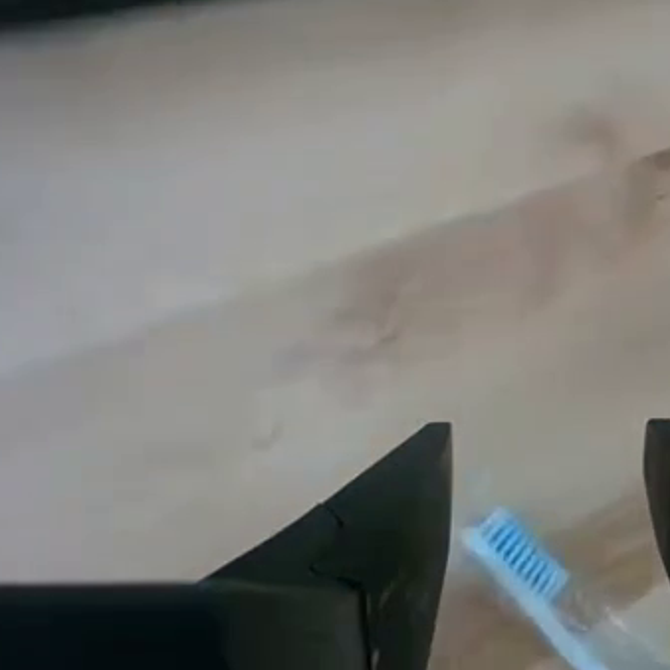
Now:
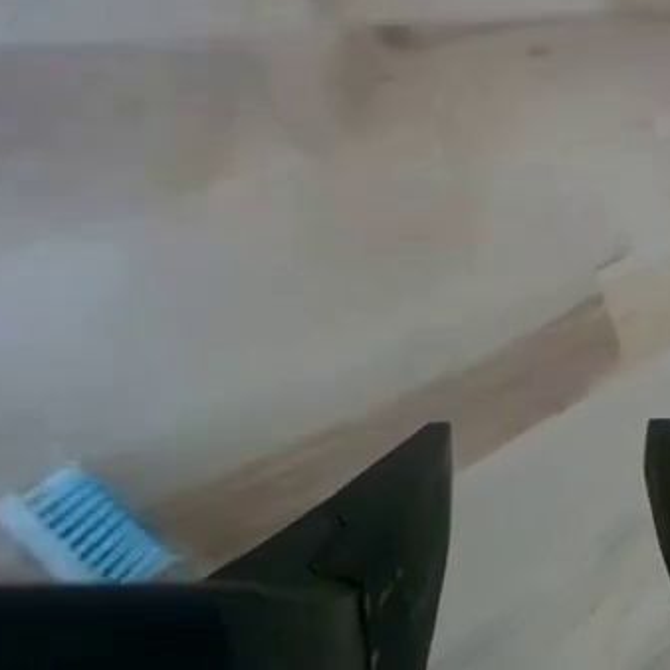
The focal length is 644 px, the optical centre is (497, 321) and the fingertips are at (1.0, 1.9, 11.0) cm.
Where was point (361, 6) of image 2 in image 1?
[635, 144]
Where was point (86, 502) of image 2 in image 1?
[514, 533]
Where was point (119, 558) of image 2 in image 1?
[539, 574]
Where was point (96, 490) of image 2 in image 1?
[519, 524]
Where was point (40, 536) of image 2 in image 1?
[493, 555]
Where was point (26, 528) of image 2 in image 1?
[485, 550]
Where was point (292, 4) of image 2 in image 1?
[587, 155]
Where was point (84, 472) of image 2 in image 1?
[511, 510]
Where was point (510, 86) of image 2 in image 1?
out of view
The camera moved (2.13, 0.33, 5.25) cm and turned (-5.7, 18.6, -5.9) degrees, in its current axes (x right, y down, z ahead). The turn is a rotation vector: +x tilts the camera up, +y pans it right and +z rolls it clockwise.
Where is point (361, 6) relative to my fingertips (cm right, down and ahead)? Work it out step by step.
Same point in image 1: (635, 144)
Lens distortion: small
With the camera's turn undone = (635, 144) rotated by (5.7, -18.6, 5.9) degrees = (446, 82)
Disparity in x = 446 - 361 = 85 px
Pixels from centre = 446 - 497 = -51 px
Depth = (focal length * move right - pixels from centre * move ahead) / disparity = (644 * 2.13 - (-51) * 5.25) / 85 = (1371.72 - (-267.75)) / 85 = 1639.47 / 85 = 19.3 cm
Right of the camera = (x - centre x) * depth / focal length = (361 - 497) * 19.3 / 644 = -4.1 cm
Down from the camera = (y - centre y) * depth / focal length = (6 - 321) * 19.3 / 644 = -9.4 cm
From the fingertips = (right, down, depth) - fingertips = (-4.1, -9.4, 19.3) - (1.0, 1.9, 11.0) = (-5.1, -11.3, 8.3) cm
Between the fingers? no
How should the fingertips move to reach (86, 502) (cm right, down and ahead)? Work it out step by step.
Same point in image 1: (514, 533)
Lens distortion: small
With the camera's turn undone = (514, 533) rotated by (5.7, -18.6, 5.9) degrees = (282, 462)
Disparity in x = 282 - 86 = 196 px
Pixels from centre = 282 - 497 = -215 px
Depth = (focal length * move right - pixels from centre * move ahead) / disparity = (644 * 2.13 - (-215) * 5.25) / 196 = (1371.72 - (-1128.75)) / 196 = 2500.47 / 196 = 12.8 cm
Right of the camera = (x - centre x) * depth / focal length = (86 - 497) * 12.8 / 644 = -8.2 cm
Down from the camera = (y - centre y) * depth / focal length = (502 - 321) * 12.8 / 644 = 3.6 cm
From the fingertips = (right, down, depth) - fingertips = (-8.2, 3.6, 12.8) - (1.0, 1.9, 11.0) = (-9.2, 1.7, 1.8) cm
Between the fingers? no
